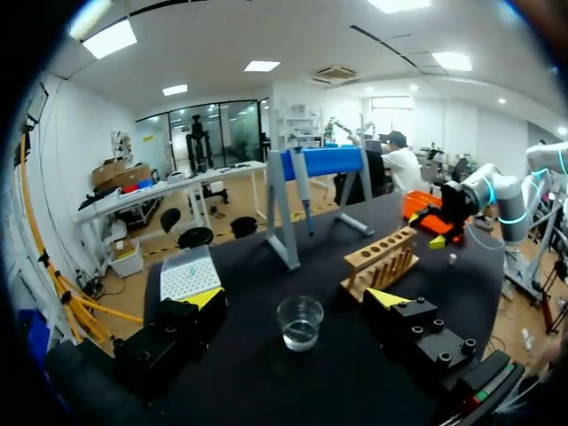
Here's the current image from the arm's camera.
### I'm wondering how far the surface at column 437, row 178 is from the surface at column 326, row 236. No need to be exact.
~301 cm

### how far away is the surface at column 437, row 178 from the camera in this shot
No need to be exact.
Roughly 240 cm.

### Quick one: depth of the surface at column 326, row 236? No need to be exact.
About 59 cm from the camera.

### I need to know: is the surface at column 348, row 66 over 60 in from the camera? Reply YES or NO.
YES

